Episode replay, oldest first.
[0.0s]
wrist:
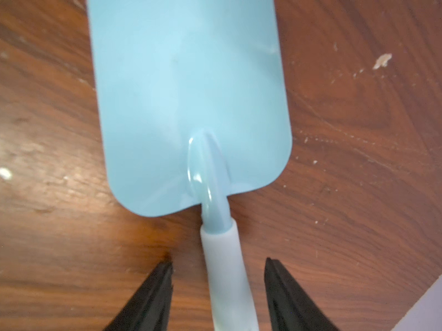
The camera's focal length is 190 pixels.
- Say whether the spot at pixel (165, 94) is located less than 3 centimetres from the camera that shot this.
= no
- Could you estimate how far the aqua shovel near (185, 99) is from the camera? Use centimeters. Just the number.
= 6.8
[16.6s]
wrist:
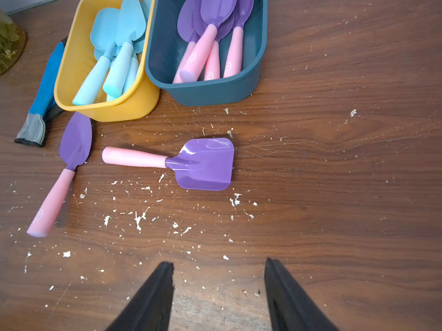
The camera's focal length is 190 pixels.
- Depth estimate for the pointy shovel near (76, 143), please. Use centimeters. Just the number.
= 33.7
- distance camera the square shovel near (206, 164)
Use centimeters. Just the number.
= 26.3
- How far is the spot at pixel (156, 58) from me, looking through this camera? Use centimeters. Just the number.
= 27.5
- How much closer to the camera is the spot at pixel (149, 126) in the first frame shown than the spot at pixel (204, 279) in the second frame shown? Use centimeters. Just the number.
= 17.0
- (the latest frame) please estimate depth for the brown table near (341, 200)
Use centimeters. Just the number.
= 22.9
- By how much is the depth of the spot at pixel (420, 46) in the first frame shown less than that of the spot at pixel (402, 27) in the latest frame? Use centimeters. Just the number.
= 16.2
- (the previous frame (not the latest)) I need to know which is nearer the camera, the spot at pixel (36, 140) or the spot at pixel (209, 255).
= spot at pixel (36, 140)
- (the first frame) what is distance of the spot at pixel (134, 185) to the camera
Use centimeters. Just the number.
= 7.0
